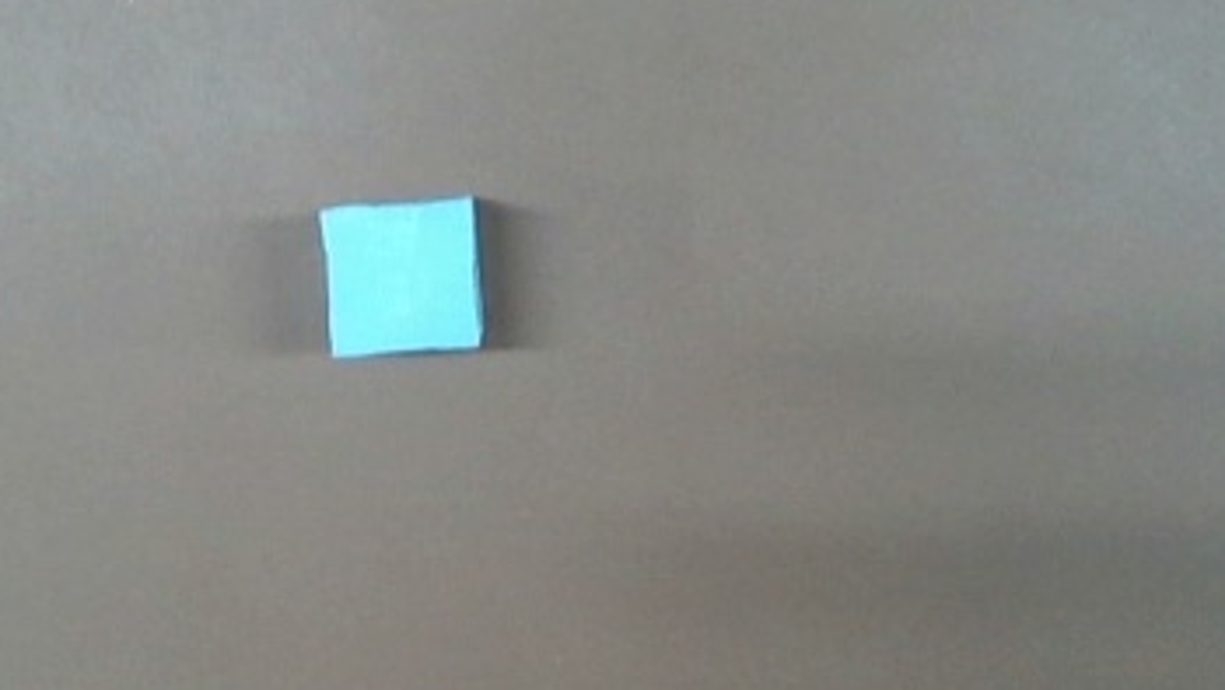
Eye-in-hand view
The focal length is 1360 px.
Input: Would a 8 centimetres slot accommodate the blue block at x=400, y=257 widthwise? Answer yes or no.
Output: Yes
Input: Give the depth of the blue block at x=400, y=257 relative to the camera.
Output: Roughly 543 millimetres from the viewpoint.
